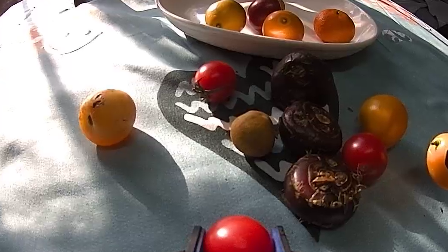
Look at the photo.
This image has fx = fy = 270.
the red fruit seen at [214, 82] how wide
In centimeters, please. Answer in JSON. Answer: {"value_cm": 3.0}
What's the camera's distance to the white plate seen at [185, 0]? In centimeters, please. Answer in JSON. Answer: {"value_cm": 28.5}
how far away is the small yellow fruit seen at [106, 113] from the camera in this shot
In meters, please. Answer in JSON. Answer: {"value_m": 0.143}
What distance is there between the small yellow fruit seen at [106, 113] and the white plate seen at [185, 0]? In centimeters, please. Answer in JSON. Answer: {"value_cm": 22.8}
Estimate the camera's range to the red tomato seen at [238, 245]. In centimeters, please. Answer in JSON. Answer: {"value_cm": 10.5}
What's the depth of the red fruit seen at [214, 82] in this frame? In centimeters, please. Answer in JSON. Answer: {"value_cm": 17.7}
